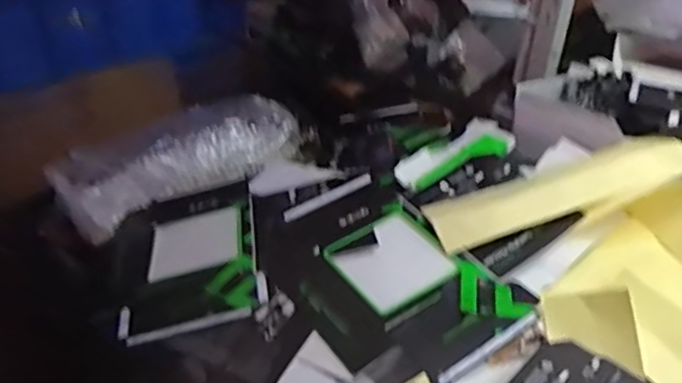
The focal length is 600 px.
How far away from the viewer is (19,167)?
4.207ft

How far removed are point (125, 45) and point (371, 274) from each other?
2.601 ft

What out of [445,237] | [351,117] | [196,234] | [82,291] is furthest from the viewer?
[351,117]

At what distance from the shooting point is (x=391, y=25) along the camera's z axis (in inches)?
48.31

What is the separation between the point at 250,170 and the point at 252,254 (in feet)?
0.876

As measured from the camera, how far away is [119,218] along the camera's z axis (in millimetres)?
928

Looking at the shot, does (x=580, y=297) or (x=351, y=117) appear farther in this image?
(x=351, y=117)

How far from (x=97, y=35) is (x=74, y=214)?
0.439 m

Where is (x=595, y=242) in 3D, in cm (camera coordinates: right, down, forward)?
(32.9, 6.6, 77.8)

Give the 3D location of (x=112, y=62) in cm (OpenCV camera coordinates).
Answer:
(-47.0, -26.6, 124.1)

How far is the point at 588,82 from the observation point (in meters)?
1.026

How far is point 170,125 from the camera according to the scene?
1.022 meters

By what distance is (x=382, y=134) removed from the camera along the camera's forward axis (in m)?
1.036

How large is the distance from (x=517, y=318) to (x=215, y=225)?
42.2cm

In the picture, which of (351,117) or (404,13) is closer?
(351,117)

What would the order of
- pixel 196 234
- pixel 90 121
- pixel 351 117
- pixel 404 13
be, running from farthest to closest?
pixel 404 13 > pixel 90 121 > pixel 351 117 > pixel 196 234

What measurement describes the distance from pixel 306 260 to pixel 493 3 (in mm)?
852

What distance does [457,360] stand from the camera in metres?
0.622

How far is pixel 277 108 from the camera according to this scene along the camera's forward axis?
1.046 m

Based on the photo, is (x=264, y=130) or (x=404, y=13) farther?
(x=404, y=13)

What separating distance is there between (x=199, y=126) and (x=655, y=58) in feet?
2.583

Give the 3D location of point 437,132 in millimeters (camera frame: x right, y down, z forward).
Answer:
(164, -99, 1022)

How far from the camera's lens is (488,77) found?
117.4cm
